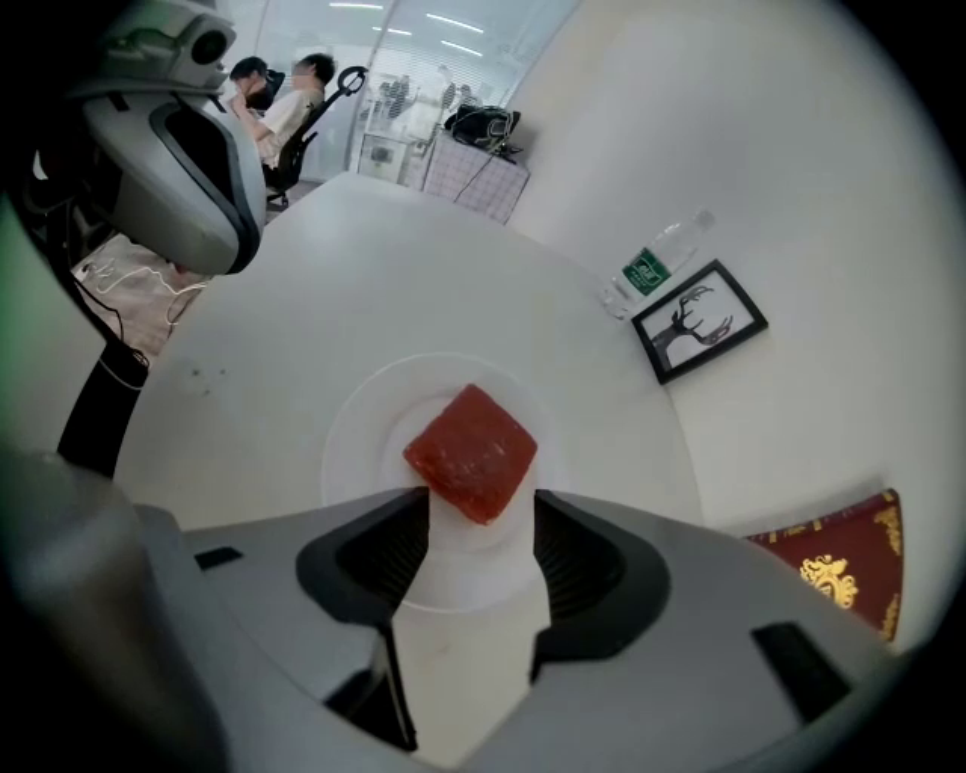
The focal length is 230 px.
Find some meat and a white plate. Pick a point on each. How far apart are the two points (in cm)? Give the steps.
Meat: at (474, 455), depth ≈ 11.9 cm
White plate: at (474, 568), depth ≈ 10.5 cm
Gap across the image ≈ 6.4 cm
Depth gap = 11.9 - 10.5 = 1.4 cm
Total distance = √(gap across the image² + depth gap²) = √(6.4² + 1.4²) = 6.6 cm
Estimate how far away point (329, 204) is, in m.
0.198
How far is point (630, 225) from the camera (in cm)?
46.1
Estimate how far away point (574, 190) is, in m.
0.706
